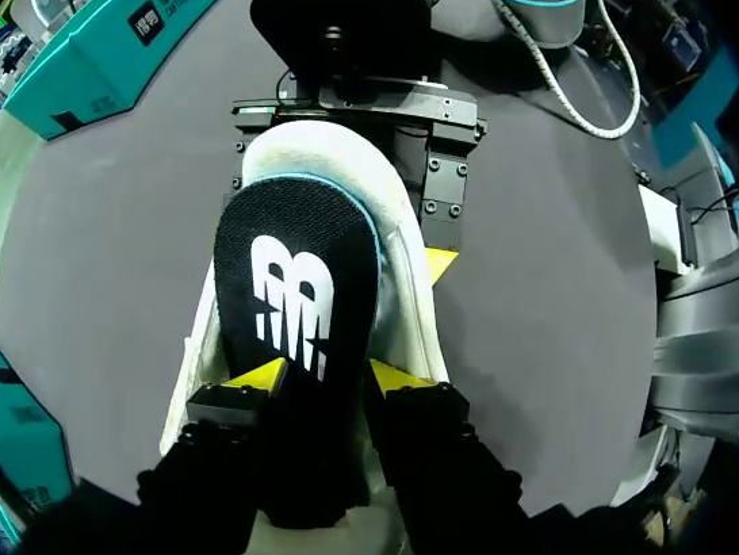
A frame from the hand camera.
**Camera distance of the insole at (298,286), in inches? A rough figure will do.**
4 in, roughly.

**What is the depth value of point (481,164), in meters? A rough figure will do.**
Close to 0.20 m.

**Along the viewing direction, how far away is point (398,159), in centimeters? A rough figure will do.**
Somewhere near 20 cm.

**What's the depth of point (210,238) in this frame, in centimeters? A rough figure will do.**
That's 19 cm.

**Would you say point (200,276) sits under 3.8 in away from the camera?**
No

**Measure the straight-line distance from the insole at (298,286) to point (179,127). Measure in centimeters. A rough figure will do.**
Approximately 24 cm.

